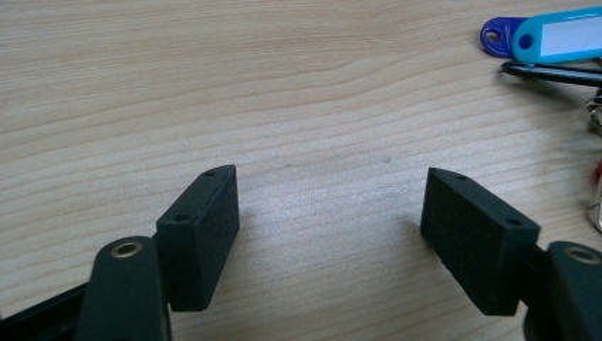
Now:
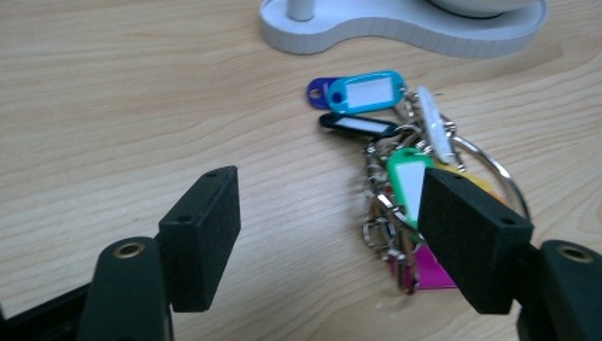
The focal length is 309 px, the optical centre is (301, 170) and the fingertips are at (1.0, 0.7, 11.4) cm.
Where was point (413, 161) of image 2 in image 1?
out of view
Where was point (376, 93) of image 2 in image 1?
[582, 36]
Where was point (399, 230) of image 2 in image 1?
out of view
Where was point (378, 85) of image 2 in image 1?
[584, 27]
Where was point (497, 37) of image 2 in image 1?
out of view
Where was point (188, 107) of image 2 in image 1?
[334, 44]
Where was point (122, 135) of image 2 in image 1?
[263, 70]
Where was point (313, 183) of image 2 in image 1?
[503, 144]
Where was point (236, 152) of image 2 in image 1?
[399, 99]
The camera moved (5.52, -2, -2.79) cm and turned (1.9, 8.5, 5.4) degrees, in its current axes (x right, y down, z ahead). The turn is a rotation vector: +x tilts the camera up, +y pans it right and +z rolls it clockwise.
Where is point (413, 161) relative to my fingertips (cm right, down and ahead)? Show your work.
In image 1: out of view, so can't triangulate
Depth ≈ 14.5 cm
Right of the camera = (x - centre x) · depth / focal length = (413 - 301) · 14.5 / 309 = 5.3 cm
Down from the camera = (y - centre y) · depth / focal length = (161 - 170) · 14.5 / 309 = -0.4 cm
Offset = (right, down, depth) - fingertips = (5.3, -0.4, 14.5) - (1.0, 0.7, 11.4) = (4.3, -1.1, 3.1) cm
Between the fingers? no
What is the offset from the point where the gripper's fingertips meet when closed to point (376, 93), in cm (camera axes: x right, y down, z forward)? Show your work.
In image 1: (582, 36)
Lens distortion: small
Without the rotation = (582, 36) rotated by (-1.9, -8.5, -5.4) degrees = (494, 41)
Parallax in x = 494 - 376 = 118 px
Pixels from centre = 494 - 301 = 193 px
Depth = (focal length · move right - pixels from centre · move ahead) / parallax = (309 · 5.52 - 193 · (-2.79)) / 118 = (1705.68 - (-538.47)) / 118 = 2244.15 / 118 = 19.0 cm
Right of the camera = (x - centre x) · depth / focal length = (376 - 301) · 19.0 / 309 = 4.6 cm
Down from the camera = (y - centre y) · depth / focal length = (93 - 170) · 19.0 / 309 = -4.7 cm
Offset = (right, down, depth) - fingertips = (4.6, -4.7, 19.0) - (1.0, 0.7, 11.4) = (3.6, -5.4, 7.6) cm
Between the fingers? no
